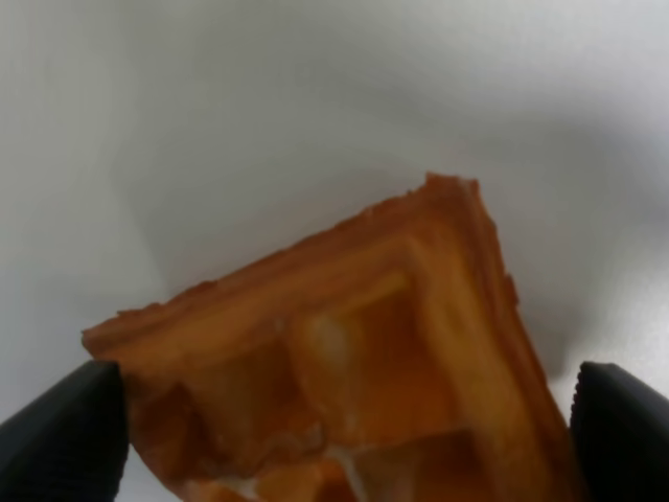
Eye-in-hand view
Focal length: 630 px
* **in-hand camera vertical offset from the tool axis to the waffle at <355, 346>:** Up: 0.021 metres
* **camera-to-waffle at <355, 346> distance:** 0.101 metres
